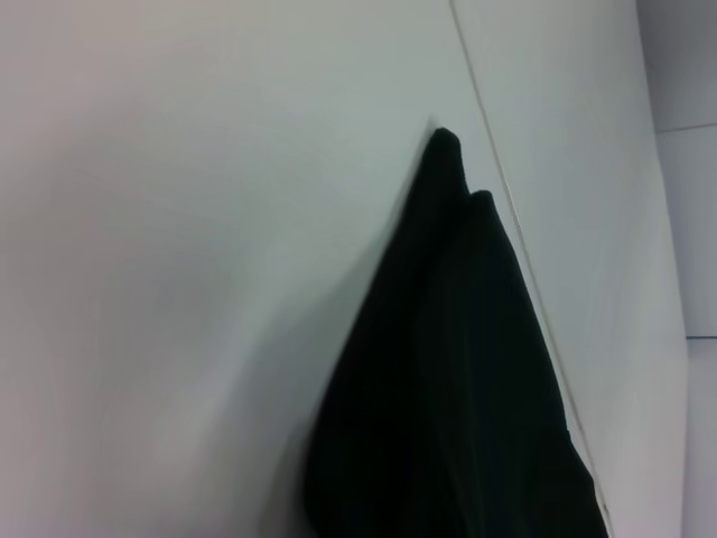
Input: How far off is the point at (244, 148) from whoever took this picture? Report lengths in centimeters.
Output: Around 18.1cm.
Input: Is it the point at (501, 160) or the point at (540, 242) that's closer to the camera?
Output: The point at (501, 160).
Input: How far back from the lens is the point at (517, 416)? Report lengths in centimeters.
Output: Around 34.2cm.
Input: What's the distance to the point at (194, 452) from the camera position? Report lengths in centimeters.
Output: Around 16.0cm.
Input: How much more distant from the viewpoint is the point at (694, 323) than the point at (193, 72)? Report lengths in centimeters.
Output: Around 95.7cm.
